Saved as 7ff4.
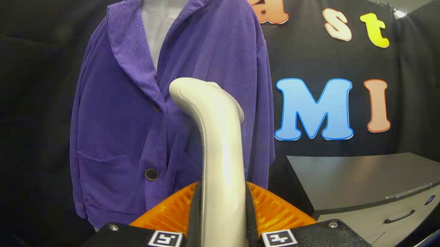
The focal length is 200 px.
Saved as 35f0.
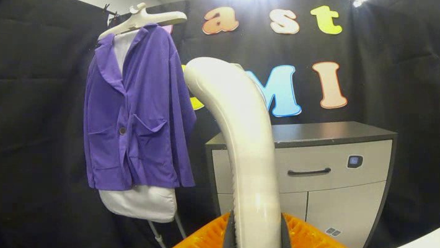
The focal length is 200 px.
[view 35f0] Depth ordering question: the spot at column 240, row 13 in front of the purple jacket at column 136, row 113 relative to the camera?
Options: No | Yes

No

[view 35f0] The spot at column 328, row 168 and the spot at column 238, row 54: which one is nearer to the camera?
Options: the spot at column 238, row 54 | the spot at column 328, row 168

the spot at column 328, row 168

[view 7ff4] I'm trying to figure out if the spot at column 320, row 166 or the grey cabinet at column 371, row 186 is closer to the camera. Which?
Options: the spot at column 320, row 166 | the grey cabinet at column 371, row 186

the grey cabinet at column 371, row 186

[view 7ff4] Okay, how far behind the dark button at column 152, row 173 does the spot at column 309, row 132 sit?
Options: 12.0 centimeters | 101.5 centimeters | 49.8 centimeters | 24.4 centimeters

49.8 centimeters

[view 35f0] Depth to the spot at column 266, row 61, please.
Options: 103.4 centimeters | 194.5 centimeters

103.4 centimeters

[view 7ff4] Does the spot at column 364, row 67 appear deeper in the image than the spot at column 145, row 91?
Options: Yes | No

Yes

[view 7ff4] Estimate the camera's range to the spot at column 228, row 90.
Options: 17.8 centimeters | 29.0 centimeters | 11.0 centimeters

29.0 centimeters

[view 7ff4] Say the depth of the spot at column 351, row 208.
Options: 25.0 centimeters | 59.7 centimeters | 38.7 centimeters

25.0 centimeters

